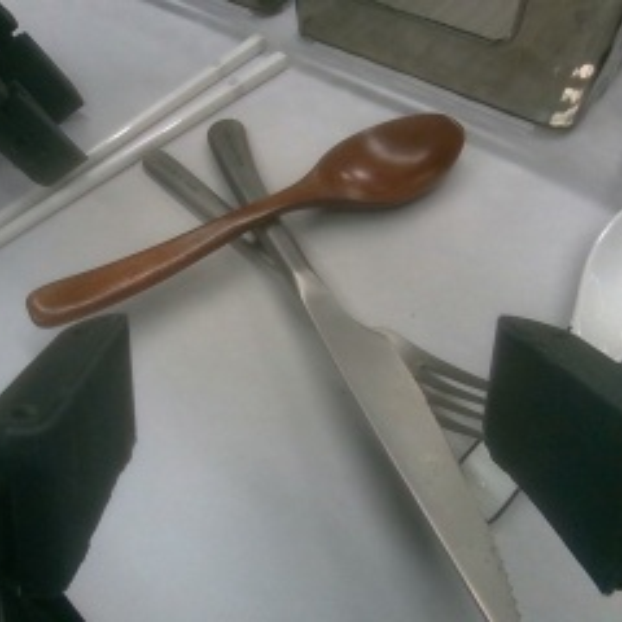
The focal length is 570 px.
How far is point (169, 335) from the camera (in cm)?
20.9
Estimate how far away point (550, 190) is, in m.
0.23
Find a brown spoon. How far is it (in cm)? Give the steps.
Pixel: (382, 167)
Edge pixels: (28, 309), (461, 136)
Size in the image = sqrt((461 - 28)**2 + (309 - 136)**2) = 466 px
Actual size ~ 17.7 cm
Distance = focal length * actual size / size in the image = 570 * 17.7 / 466 = 21.7 cm
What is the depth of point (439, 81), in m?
0.26
